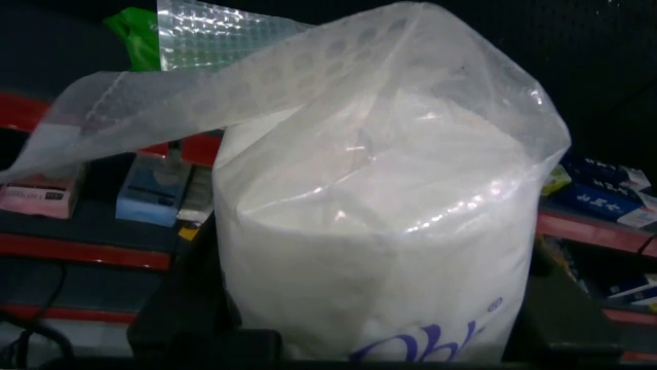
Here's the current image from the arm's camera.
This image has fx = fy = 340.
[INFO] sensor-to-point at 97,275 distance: 93 centimetres
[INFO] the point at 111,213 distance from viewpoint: 68 centimetres
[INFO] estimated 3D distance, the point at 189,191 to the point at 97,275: 47 centimetres
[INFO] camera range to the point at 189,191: 72 centimetres
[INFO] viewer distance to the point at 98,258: 66 centimetres
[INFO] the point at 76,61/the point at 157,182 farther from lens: The point at 157,182
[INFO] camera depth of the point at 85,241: 64 centimetres
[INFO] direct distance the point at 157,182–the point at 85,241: 17 centimetres
